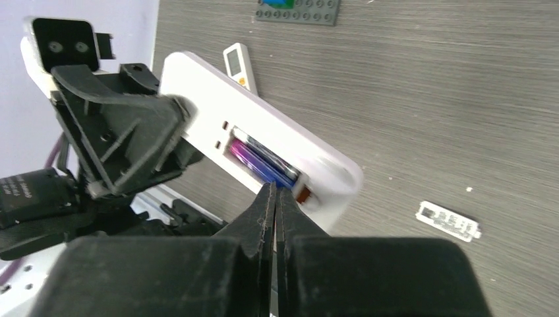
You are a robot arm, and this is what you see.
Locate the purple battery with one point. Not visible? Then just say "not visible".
x=254, y=162
